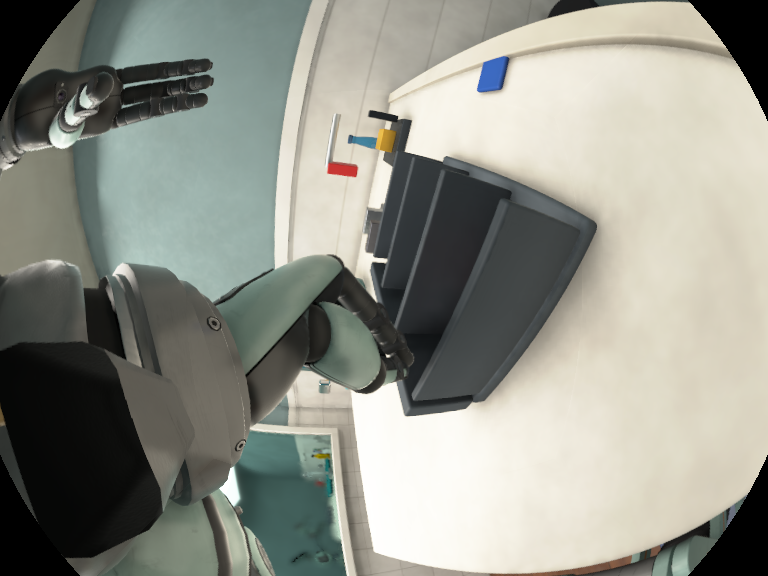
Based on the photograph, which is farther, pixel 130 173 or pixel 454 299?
pixel 130 173

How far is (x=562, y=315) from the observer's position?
152 mm

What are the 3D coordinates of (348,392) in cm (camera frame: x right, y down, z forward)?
(-26.6, 78.4, 177.1)

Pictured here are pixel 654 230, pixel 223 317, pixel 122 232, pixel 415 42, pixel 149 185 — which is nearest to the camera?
pixel 223 317

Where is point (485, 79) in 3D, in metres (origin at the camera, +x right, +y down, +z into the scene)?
(0.126, -0.260, 0.220)

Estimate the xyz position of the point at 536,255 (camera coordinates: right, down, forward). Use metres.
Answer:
(0.089, -0.019, 0.129)

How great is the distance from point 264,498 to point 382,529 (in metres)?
1.23

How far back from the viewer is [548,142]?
0.16 m

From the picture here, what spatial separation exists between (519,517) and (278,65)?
4.001 ft

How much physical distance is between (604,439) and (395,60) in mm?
1099

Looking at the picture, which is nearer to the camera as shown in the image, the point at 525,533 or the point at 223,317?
the point at 223,317

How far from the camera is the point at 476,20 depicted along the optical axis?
55.4 centimetres

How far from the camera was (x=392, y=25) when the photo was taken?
1.863 feet

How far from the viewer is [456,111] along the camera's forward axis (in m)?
0.31

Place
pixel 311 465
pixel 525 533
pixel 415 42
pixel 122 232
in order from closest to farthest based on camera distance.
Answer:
pixel 525 533, pixel 415 42, pixel 122 232, pixel 311 465

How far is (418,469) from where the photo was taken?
0.34 metres

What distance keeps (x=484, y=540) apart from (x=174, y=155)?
1.38 metres

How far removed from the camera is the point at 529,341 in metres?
0.18

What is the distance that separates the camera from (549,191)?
16.5 centimetres

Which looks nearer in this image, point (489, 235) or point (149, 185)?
point (489, 235)

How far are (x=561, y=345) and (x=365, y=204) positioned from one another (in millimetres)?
953

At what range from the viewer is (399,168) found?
1.056ft

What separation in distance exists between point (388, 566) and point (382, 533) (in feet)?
3.80
